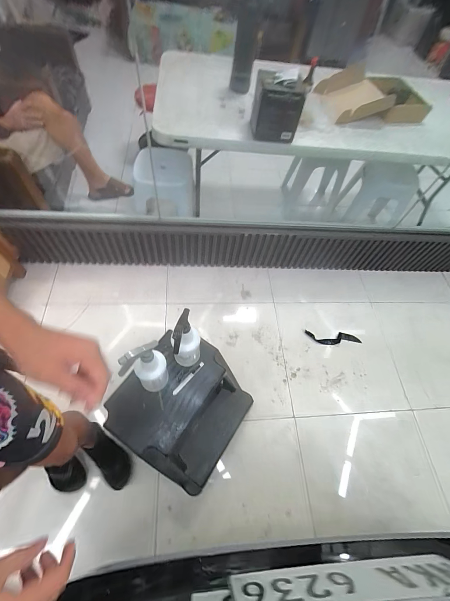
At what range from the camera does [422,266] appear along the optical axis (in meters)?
1.69

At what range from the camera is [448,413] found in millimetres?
1379

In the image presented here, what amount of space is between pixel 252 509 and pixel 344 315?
1.04 metres

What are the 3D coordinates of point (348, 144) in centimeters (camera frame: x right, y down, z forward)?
(49.7, -62.7, 106.4)

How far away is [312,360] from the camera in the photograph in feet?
4.45

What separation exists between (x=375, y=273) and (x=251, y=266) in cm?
80.9

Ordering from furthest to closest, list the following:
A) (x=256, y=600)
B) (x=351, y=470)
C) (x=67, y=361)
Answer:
(x=351, y=470), (x=256, y=600), (x=67, y=361)

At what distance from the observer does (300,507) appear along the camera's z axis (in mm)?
1022

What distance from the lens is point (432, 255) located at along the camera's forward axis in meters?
1.60

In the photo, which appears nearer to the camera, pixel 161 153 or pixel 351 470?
pixel 351 470

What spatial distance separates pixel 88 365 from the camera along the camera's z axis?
34.0 centimetres

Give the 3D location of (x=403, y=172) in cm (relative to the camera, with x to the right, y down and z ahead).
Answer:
(96.9, -69.7, 143.8)

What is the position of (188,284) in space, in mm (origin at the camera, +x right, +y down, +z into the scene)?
(-211, -93, 1536)

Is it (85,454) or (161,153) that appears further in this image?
(161,153)

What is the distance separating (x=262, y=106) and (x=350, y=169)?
0.99m

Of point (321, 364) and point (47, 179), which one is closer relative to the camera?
point (321, 364)

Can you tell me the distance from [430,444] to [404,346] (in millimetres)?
518

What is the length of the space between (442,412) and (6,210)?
2402mm

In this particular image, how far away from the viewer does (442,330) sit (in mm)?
1614

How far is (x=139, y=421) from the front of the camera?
79.2 centimetres

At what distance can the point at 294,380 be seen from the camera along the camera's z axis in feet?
4.25

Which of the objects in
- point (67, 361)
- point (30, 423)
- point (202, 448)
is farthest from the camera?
point (202, 448)

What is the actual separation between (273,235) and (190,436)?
1020mm
